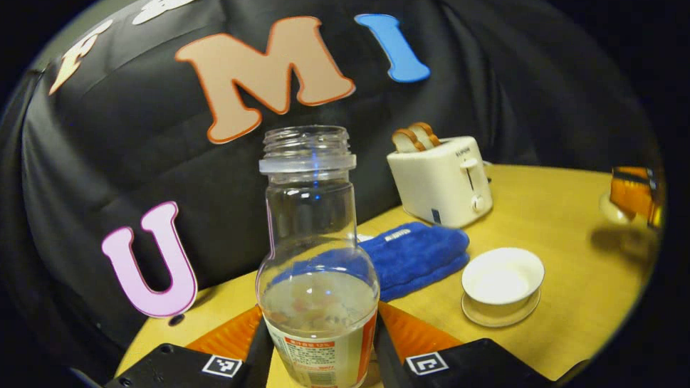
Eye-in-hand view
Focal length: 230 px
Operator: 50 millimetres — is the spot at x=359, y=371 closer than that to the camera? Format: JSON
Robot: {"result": false}
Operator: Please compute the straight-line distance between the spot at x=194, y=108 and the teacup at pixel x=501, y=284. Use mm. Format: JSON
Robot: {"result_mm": 573}
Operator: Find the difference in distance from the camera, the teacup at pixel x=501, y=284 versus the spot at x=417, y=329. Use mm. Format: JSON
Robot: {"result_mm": 66}
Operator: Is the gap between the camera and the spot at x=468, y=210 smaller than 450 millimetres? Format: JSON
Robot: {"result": true}
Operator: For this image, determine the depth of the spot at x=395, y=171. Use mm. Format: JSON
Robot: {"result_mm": 451}
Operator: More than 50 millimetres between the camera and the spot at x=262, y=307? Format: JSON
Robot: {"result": true}
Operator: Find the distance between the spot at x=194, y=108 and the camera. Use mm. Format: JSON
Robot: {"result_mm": 364}
